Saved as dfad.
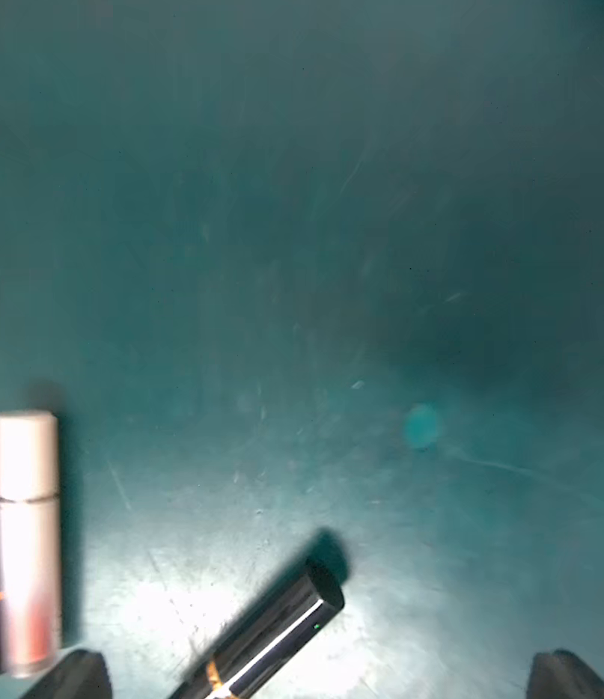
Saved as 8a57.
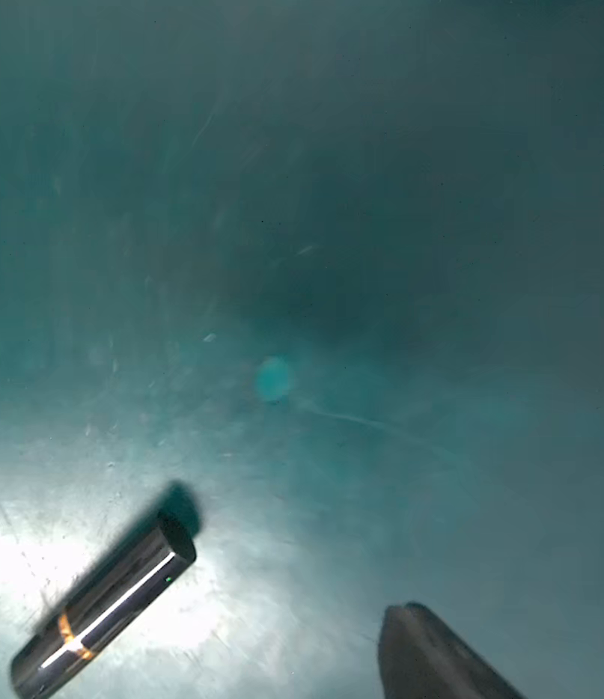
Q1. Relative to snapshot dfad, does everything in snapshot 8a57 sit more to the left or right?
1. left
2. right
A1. 1

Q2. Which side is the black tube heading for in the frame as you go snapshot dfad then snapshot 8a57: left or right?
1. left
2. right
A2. 1

